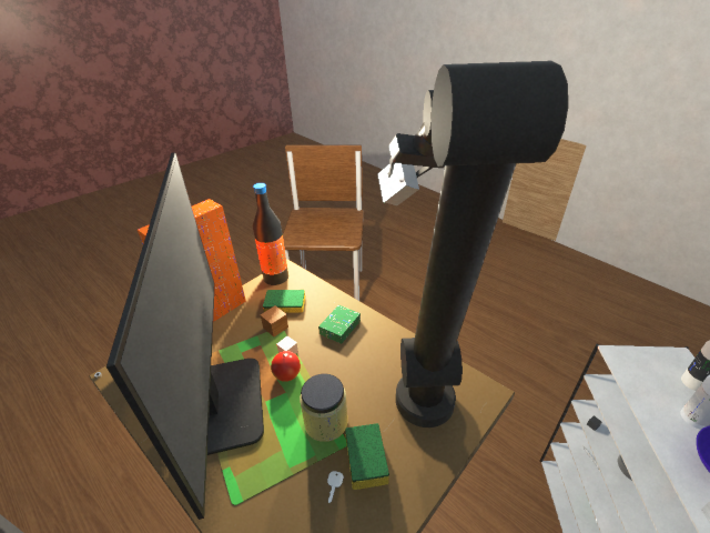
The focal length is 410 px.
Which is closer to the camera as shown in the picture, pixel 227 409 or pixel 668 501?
pixel 227 409

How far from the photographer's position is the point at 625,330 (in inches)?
87.90

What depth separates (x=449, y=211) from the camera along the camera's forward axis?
1.540 feet

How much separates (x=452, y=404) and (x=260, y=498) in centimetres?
40.1

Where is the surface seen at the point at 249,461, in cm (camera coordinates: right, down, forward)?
(-20.2, 37.1, 77.8)

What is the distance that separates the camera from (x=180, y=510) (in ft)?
5.11

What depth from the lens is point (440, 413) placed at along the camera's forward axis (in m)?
0.81

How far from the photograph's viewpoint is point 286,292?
113.3cm

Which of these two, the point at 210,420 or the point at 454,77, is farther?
the point at 210,420

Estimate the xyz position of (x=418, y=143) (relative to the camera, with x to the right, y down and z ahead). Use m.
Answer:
(0.150, -0.289, 0.962)

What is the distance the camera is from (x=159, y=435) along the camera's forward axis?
472 mm

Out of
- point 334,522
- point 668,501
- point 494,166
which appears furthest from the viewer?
point 668,501

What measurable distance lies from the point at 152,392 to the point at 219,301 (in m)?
0.61

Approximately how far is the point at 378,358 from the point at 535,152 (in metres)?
0.68

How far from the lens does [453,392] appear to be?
2.788 ft

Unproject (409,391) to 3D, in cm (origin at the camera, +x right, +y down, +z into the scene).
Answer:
(11.2, 25.5, 83.4)

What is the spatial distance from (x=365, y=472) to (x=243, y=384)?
0.34 m

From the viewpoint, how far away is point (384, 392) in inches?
35.25

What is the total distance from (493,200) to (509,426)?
1649 millimetres

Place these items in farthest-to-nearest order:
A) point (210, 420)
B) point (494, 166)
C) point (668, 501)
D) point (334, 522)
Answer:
point (668, 501) → point (210, 420) → point (334, 522) → point (494, 166)

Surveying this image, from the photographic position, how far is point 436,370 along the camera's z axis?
2.441 feet

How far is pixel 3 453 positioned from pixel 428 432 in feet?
6.45

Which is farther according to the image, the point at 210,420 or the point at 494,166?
the point at 210,420
